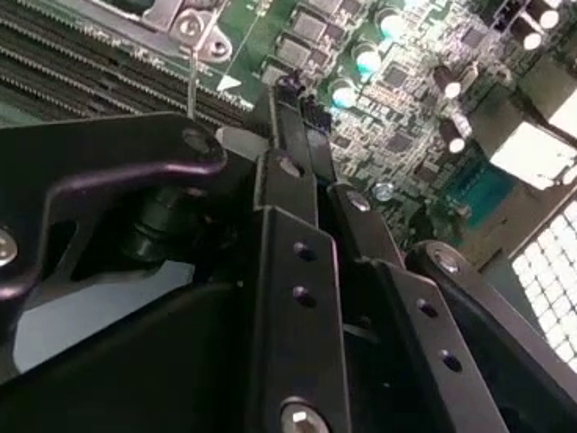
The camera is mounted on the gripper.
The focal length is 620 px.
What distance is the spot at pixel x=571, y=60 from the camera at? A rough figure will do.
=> ~201 mm
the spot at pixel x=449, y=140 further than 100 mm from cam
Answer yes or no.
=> Yes
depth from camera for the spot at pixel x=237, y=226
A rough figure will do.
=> ~108 mm
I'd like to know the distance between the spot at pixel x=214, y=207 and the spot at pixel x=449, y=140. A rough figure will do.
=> ~132 mm
